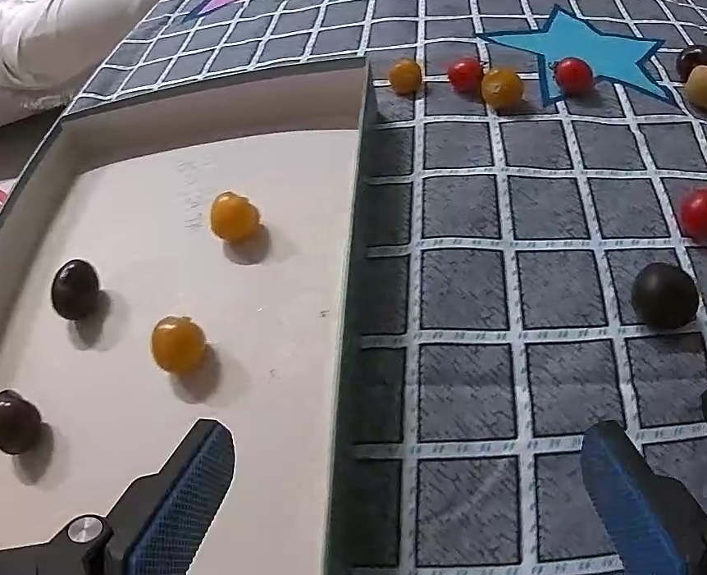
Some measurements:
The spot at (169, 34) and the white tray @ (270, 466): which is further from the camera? The spot at (169, 34).
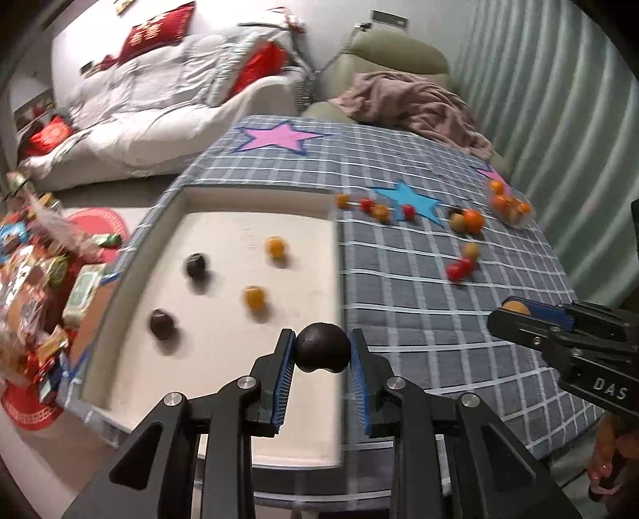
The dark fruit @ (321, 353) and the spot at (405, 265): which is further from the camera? The spot at (405, 265).
